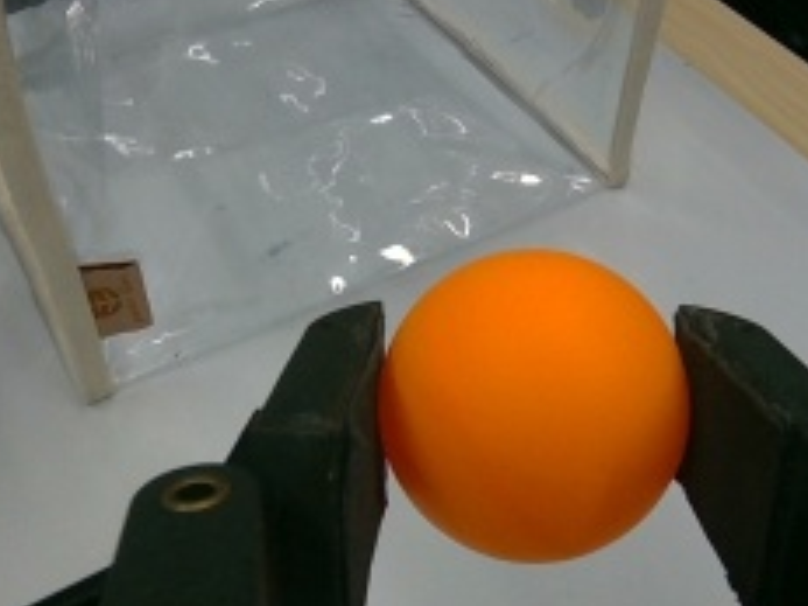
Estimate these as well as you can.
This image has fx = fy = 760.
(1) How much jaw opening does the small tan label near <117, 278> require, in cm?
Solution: 2 centimetres
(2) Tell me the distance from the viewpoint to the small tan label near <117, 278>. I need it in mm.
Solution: 244 millimetres
